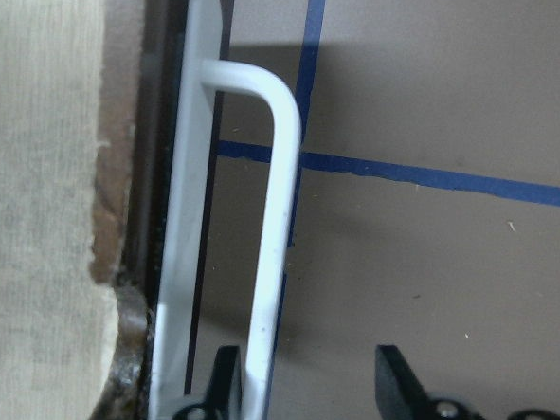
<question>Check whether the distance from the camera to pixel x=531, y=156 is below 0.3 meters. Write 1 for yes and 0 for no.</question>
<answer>1</answer>
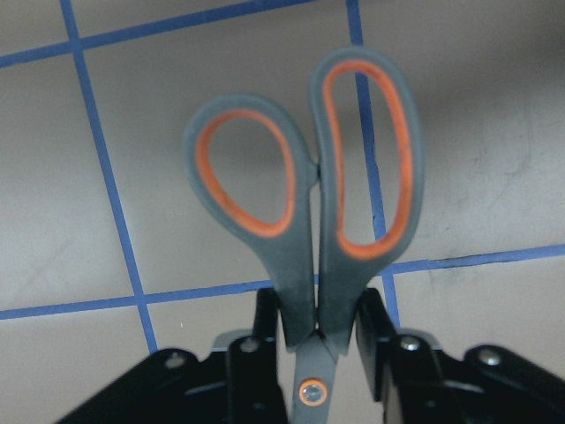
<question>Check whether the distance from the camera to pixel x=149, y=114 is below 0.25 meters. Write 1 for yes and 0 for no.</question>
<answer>0</answer>
